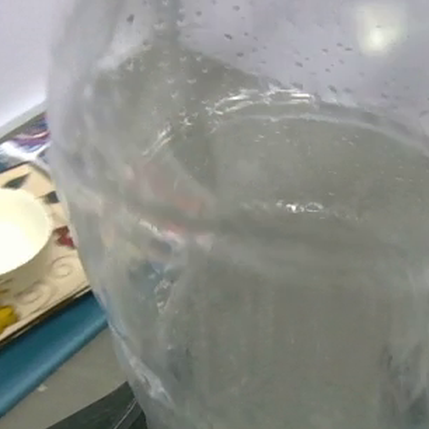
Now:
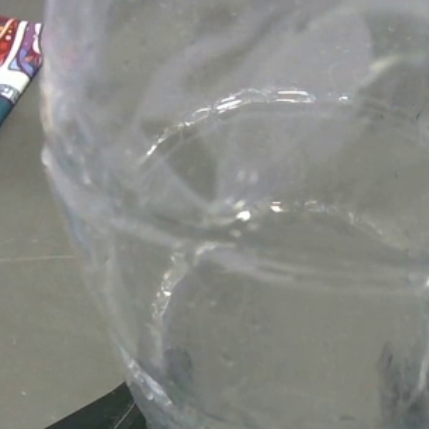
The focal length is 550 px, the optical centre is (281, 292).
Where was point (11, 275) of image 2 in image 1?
hidden
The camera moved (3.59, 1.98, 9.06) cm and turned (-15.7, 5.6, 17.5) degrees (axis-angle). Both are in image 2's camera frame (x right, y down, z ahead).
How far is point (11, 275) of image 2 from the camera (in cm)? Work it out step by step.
In image 1: hidden, so can't triangulate
Depth by eye: about 40.4 cm
